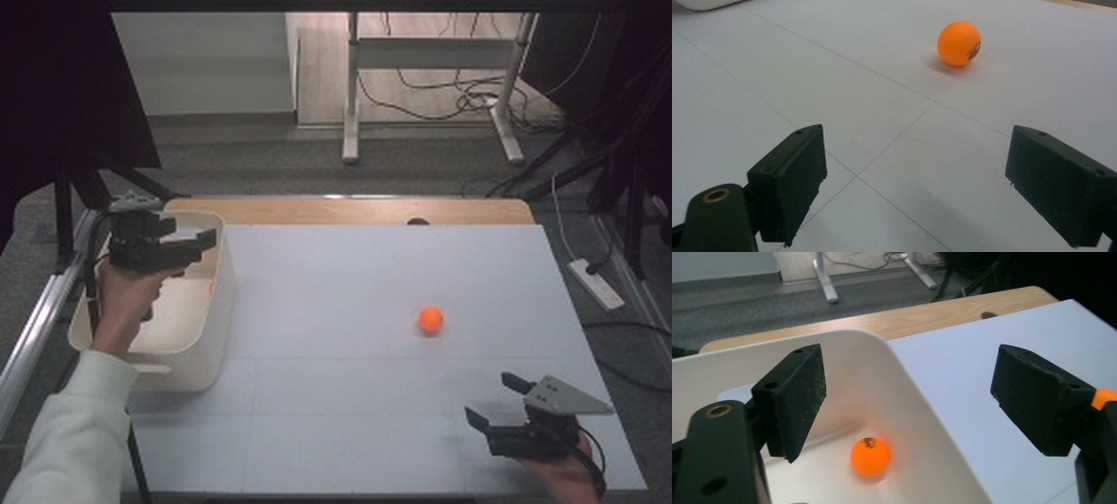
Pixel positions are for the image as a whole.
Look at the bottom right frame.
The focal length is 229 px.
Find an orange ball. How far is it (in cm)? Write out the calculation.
Position in the image: (869, 457)
Edge pixels: (851, 457), (890, 457)
Size in pixels = 890 - 851 = 39 px
True size ≈ 4.3 cm
Depth = focal length × true size / size in pixels = 229 × 4.3 / 39 = 25.2 cm
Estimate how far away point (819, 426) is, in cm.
26.0
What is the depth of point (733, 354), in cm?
15.8
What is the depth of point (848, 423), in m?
0.27
